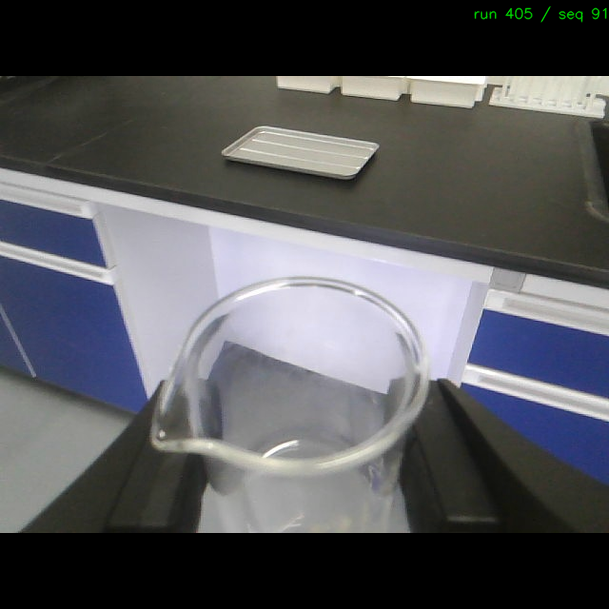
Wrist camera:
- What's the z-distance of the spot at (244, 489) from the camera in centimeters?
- approx. 9.0 centimeters
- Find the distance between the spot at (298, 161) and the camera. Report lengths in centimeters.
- approx. 77.0 centimeters
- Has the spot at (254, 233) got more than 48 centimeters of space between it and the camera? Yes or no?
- yes
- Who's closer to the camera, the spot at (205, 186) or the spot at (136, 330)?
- the spot at (205, 186)
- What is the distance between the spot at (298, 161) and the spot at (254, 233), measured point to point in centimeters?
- approx. 15.6 centimeters
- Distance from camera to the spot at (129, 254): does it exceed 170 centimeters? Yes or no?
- no
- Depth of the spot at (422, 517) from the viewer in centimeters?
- approx. 8.4 centimeters
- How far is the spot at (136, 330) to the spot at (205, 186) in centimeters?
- approx. 46.3 centimeters
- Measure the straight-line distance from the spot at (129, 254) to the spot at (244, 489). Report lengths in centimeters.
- approx. 93.7 centimeters
